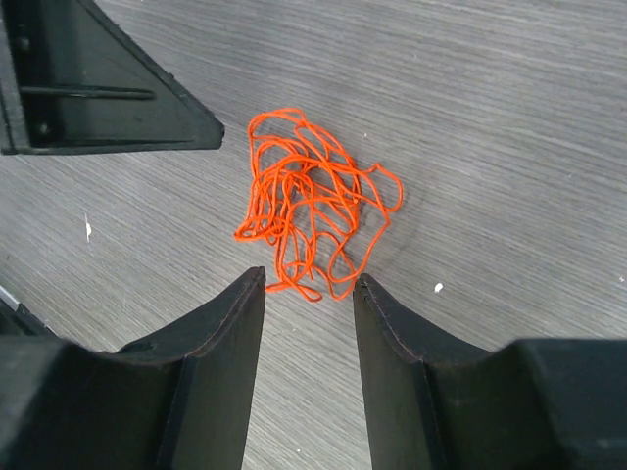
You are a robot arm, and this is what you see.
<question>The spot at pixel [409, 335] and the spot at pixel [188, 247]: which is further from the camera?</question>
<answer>The spot at pixel [188, 247].</answer>
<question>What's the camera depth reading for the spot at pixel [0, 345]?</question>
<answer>About 0.035 metres.</answer>
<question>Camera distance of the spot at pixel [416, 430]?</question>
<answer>About 0.063 metres.</answer>
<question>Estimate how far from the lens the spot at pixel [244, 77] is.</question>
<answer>About 0.256 metres.</answer>
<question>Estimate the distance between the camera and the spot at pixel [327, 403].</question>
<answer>About 0.230 metres.</answer>
